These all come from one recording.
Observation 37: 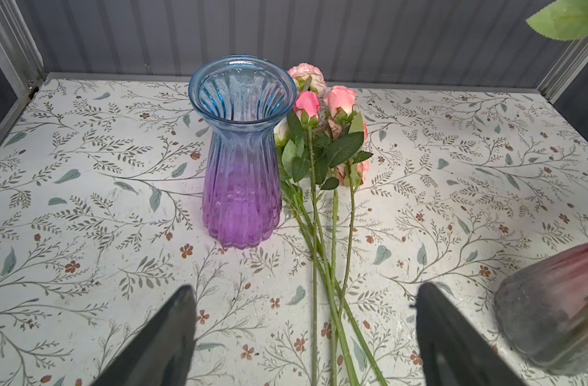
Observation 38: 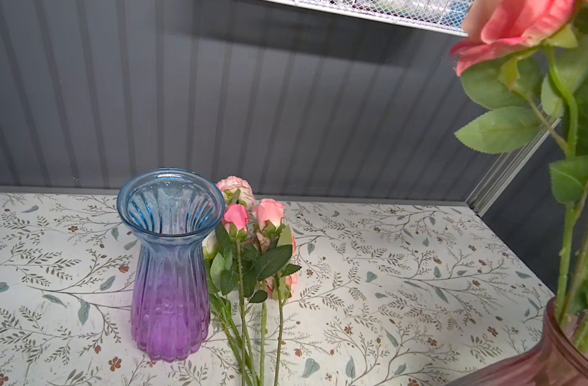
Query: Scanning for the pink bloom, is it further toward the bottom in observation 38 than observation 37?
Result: Yes.
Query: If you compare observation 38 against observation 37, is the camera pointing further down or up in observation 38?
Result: Up.
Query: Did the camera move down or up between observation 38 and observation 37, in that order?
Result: Down.
